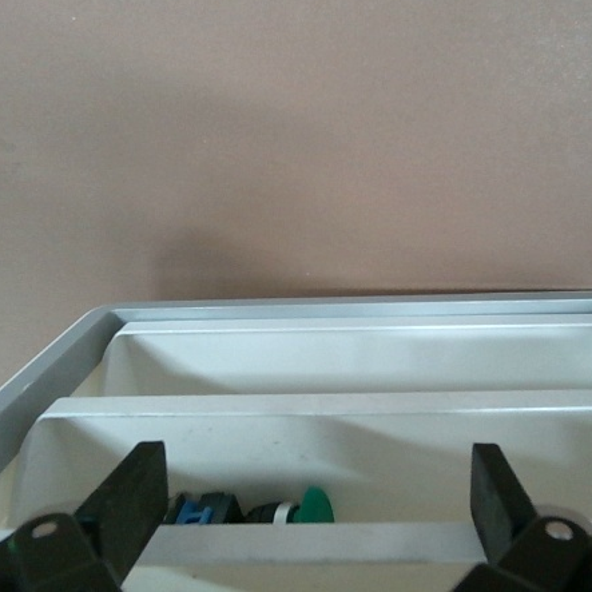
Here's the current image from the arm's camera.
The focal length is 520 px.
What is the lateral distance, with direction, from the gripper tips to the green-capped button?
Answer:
Left: 0.7 cm.
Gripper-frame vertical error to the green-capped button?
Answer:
Down: 3.3 cm.
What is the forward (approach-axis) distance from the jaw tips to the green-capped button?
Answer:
About 4.0 cm.
